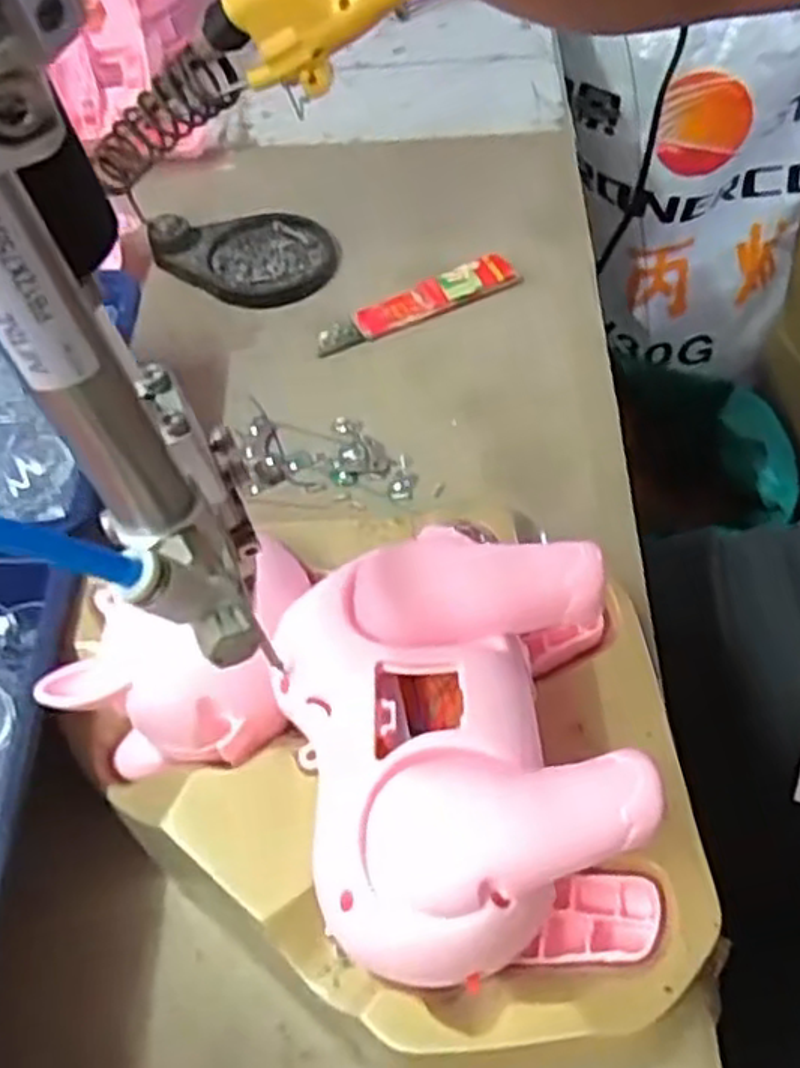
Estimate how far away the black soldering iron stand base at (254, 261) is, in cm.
47.6
